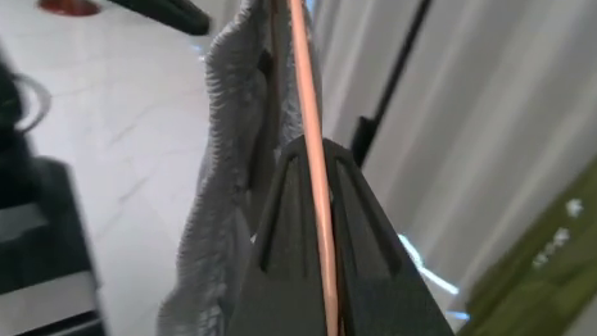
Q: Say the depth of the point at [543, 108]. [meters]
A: 1.138 meters or so.
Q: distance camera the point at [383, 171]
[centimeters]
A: Depth: 167.2 centimeters.
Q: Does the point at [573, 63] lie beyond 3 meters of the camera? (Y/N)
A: N
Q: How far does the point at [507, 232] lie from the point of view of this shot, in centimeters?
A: 127.4 centimeters or so.
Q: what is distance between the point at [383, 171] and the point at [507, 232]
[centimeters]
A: My estimate is 52.8 centimeters.
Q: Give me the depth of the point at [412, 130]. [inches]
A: 59.4 inches, roughly.
